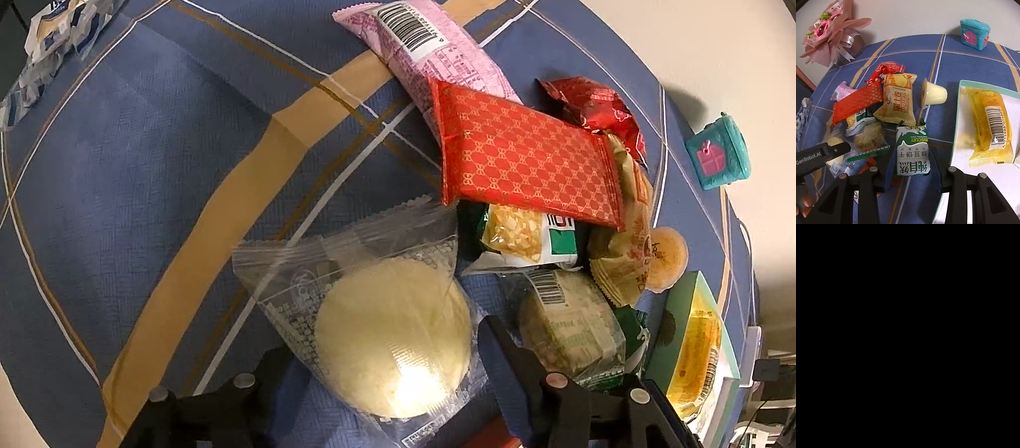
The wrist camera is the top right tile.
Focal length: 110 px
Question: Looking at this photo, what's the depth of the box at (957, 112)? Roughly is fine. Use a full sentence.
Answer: The camera is separated from the box at (957, 112) by 12 centimeters.

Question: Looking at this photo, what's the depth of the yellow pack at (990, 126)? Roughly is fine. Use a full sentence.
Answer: The camera is separated from the yellow pack at (990, 126) by 9 centimeters.

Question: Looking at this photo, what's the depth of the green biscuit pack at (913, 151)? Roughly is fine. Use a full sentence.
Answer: The camera is separated from the green biscuit pack at (913, 151) by 12 centimeters.

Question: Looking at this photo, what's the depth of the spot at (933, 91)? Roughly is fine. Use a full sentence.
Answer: The camera is separated from the spot at (933, 91) by 15 centimeters.

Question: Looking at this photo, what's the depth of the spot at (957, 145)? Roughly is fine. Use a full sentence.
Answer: The camera is separated from the spot at (957, 145) by 13 centimeters.

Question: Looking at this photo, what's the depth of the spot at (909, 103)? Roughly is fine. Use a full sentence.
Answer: The camera is separated from the spot at (909, 103) by 16 centimeters.

